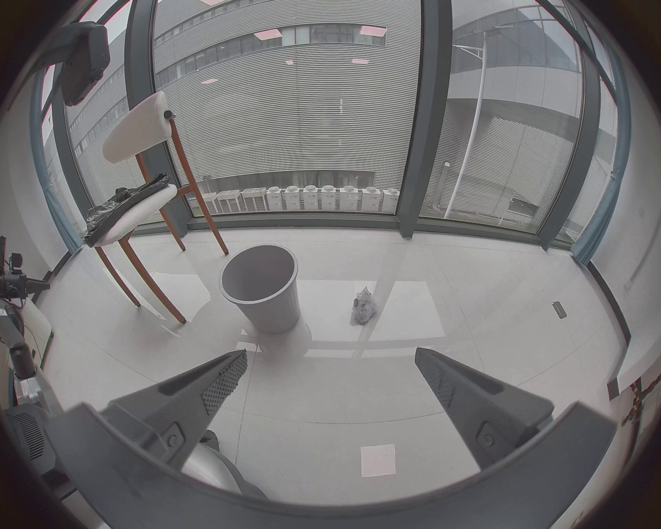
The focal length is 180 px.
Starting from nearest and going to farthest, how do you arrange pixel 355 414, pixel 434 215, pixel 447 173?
pixel 355 414 → pixel 447 173 → pixel 434 215

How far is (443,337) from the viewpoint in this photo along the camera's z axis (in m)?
0.54

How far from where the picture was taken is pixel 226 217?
1.03 meters

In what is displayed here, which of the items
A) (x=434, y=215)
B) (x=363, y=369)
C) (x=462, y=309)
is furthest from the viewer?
(x=434, y=215)

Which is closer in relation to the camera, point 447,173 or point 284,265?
point 284,265

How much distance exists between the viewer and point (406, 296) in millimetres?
667

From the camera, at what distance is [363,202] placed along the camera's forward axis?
0.99 meters

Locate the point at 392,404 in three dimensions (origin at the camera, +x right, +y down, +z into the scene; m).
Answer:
(0.173, 0.387, 0.402)

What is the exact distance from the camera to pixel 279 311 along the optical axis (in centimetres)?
46.3

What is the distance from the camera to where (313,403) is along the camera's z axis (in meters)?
0.41

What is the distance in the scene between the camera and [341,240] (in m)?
0.92

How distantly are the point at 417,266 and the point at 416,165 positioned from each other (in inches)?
18.52

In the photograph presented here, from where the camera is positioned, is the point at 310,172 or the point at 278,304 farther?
the point at 310,172

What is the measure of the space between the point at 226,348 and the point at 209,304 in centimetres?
22.0

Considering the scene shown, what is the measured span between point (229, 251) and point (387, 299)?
0.81m

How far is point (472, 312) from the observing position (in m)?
0.60

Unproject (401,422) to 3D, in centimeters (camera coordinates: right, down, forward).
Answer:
(19.2, 42.3, 36.5)

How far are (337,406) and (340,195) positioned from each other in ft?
3.15

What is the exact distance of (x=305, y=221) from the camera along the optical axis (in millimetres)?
1000

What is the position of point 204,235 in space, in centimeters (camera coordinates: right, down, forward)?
(-79.4, -18.7, 98.7)

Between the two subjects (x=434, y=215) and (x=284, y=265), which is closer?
(x=284, y=265)

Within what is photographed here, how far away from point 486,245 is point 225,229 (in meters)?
1.68

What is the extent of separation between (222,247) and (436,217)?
4.080ft
